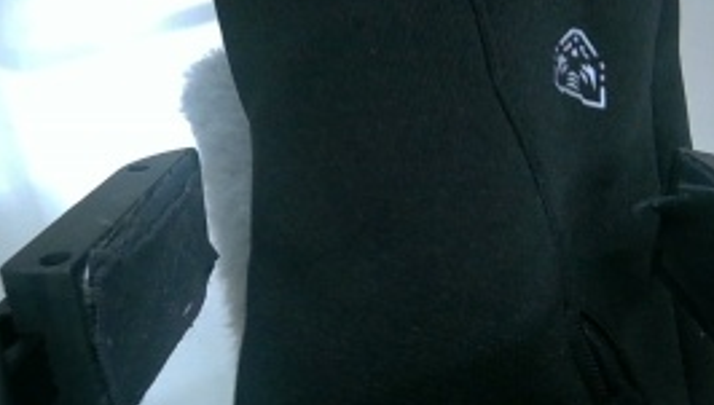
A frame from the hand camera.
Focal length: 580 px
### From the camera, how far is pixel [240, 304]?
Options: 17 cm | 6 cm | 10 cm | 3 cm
17 cm

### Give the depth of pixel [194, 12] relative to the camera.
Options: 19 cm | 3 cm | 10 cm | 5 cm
19 cm

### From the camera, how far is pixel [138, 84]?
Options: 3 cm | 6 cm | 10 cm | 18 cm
18 cm

